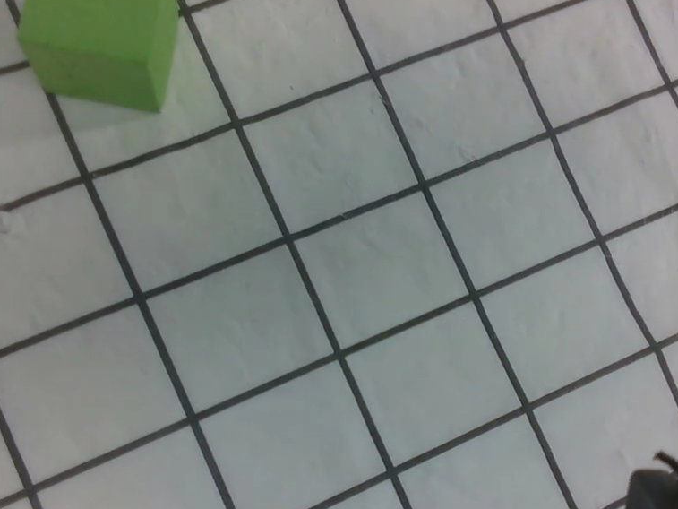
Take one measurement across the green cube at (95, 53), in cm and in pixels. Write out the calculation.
Actual span ≈ 4.1 cm
Edge pixels: (23, 53), (174, 53)
Span in the image = 174 − 23 = 151 px
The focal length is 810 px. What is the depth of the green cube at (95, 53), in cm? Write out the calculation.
Depth = focal length × actual span ÷ span in the image = 810 × 4.1 ÷ 151 = 22.0 cm
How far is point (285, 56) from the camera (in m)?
0.253
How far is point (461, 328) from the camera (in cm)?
24.9
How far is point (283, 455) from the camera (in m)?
0.236
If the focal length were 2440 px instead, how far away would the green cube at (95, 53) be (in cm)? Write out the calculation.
Depth = focal length × actual span ÷ span in the image = 2440 × 4.1 ÷ 151 = 66.3 cm
